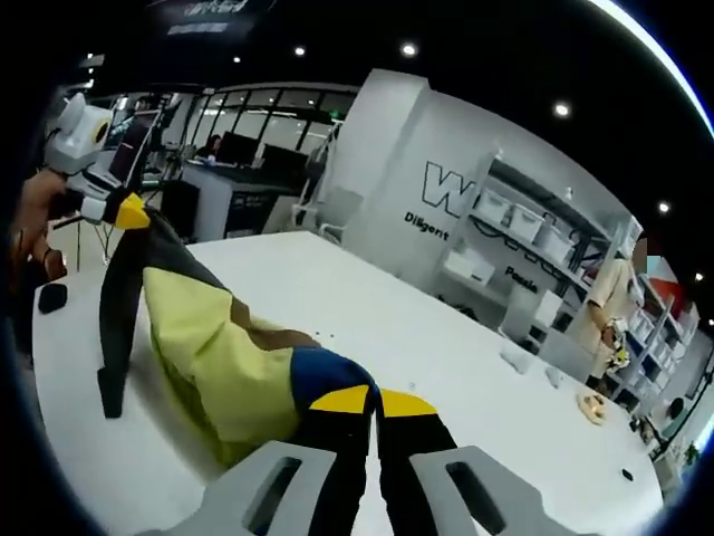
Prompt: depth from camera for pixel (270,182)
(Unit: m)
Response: 2.22 m.

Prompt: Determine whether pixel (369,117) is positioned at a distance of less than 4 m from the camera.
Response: Yes.

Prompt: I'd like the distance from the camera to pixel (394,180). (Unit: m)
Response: Around 2.51 m.

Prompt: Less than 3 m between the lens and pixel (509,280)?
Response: Yes.

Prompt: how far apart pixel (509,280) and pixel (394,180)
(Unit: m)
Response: It's about 1.74 m.

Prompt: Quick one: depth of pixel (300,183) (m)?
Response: About 2.50 m from the camera.

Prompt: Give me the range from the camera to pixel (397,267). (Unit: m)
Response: The depth is 2.71 m.

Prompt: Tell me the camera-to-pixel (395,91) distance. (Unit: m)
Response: I'd say 2.01 m.

